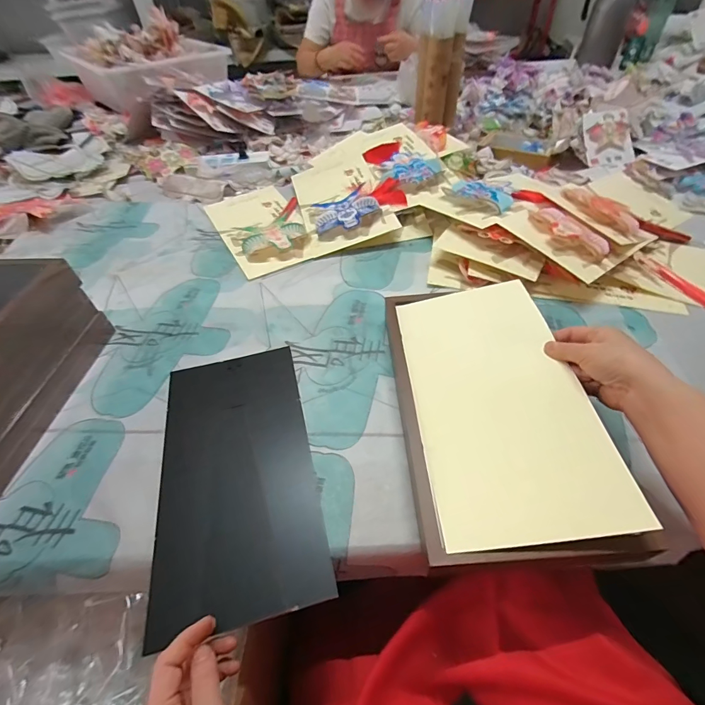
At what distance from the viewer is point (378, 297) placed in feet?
2.014

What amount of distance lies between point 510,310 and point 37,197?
1.109 meters

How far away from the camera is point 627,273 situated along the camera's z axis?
606 mm

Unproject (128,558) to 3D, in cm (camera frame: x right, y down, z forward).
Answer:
(-23.0, 21.1, 38.0)

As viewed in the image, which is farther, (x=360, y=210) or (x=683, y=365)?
(x=360, y=210)

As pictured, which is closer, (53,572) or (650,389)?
(650,389)

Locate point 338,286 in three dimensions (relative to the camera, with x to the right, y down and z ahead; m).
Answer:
(-0.025, -0.113, 0.637)

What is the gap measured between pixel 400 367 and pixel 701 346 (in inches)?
16.84

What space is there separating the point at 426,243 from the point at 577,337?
0.365 m

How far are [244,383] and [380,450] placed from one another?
0.209 meters

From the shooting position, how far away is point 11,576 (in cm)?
38.3

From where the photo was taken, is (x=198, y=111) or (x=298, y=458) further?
(x=198, y=111)

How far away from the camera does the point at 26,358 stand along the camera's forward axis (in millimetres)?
482

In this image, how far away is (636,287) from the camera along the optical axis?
59.5 centimetres

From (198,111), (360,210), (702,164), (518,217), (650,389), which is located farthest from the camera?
(198,111)

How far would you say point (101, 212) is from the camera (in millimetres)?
877

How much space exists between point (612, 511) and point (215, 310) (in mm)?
580

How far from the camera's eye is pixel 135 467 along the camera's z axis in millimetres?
438

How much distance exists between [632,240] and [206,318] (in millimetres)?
724

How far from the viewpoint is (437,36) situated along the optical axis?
891mm

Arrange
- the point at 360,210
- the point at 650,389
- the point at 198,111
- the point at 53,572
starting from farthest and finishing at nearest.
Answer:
the point at 198,111
the point at 360,210
the point at 53,572
the point at 650,389

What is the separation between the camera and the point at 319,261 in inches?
27.39

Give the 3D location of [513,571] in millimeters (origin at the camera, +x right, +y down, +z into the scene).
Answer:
(176, 239, 406)
